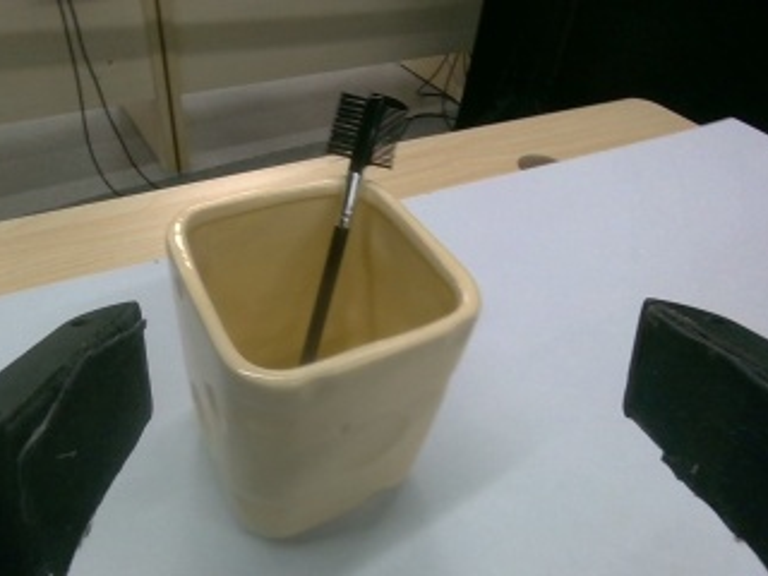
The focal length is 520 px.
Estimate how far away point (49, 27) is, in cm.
109.1
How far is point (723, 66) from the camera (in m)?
0.974
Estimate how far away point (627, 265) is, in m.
0.350
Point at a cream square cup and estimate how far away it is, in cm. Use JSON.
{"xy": [313, 426], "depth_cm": 14.4}
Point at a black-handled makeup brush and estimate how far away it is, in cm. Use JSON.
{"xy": [370, 123], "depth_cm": 18.4}
